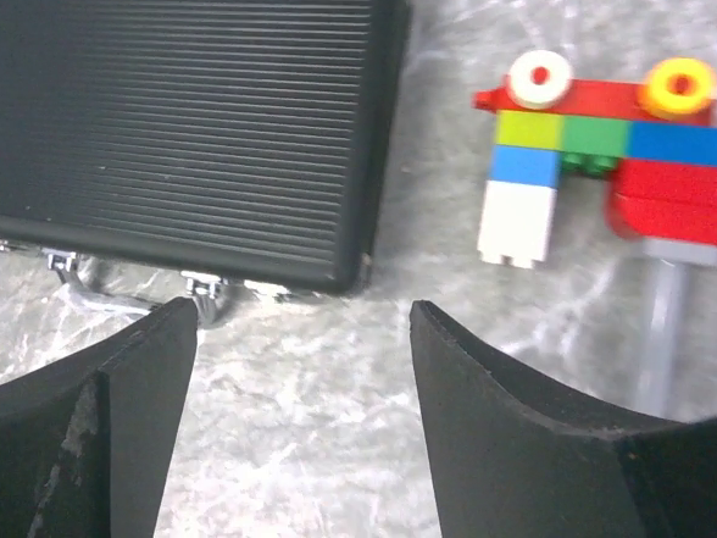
Q1. How far away along the pointing direction is the yellow button from the gripper fingertips in mm? Use a full sentence.
A1. Along where the gripper points, the separation between its tips and the yellow button is 140 mm.

Q2. In order to align with the yellow button, should the arm translate left or right? Use a full sentence.
A2. Measured against the claw, the yellow button lies right.

